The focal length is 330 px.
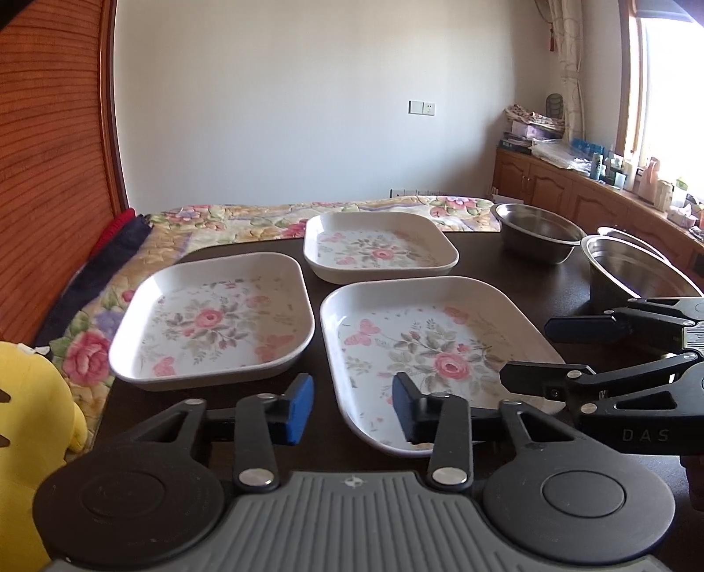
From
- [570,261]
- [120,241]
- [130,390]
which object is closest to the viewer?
[130,390]

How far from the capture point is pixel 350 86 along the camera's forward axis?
5.325ft

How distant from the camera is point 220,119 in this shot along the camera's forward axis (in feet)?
5.18

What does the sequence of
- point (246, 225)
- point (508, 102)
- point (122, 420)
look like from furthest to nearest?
point (508, 102) > point (246, 225) > point (122, 420)

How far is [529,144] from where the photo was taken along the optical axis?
167.0 cm

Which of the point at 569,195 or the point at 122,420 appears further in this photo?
the point at 569,195

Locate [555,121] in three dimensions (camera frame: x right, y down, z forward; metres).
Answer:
(1.280, -1.194, 1.585)

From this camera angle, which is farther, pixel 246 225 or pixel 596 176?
pixel 596 176

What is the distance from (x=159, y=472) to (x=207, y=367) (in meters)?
0.16

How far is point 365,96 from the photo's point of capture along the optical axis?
5.481 ft

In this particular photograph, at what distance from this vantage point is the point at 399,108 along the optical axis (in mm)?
1741

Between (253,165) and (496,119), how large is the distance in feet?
5.40

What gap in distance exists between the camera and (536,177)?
164.1 cm

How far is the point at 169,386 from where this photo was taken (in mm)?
178

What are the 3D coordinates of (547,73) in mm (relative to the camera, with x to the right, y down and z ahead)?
(1387, -1694, 1627)

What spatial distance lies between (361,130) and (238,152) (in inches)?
29.68

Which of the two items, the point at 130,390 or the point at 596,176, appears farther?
the point at 596,176

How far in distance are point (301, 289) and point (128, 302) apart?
0.58m

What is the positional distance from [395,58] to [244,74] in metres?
0.90

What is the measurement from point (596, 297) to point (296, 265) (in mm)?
277

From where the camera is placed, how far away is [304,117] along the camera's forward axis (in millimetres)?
1687

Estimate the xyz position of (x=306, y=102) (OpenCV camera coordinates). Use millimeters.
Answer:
(-297, -1189, 1637)

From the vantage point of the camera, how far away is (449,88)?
5.564ft
